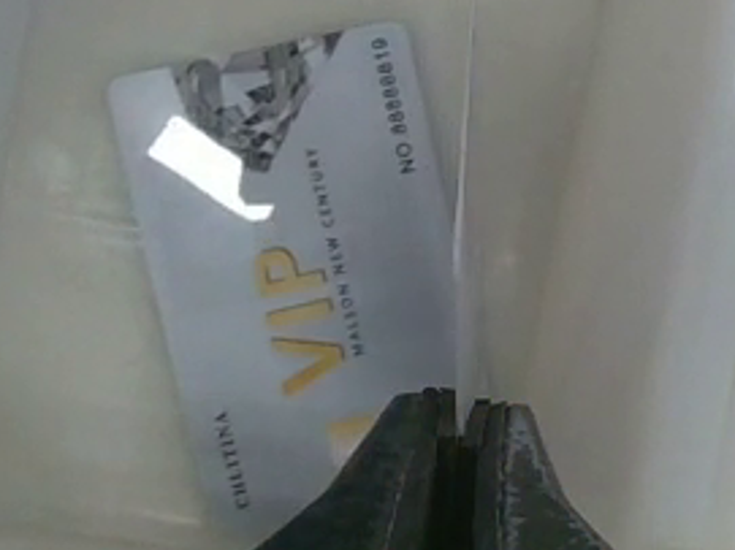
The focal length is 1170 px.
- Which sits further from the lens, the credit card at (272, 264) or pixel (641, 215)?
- the credit card at (272, 264)
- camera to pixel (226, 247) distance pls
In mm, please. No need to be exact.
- 215 mm
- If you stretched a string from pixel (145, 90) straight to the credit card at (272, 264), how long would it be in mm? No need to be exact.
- 38 mm
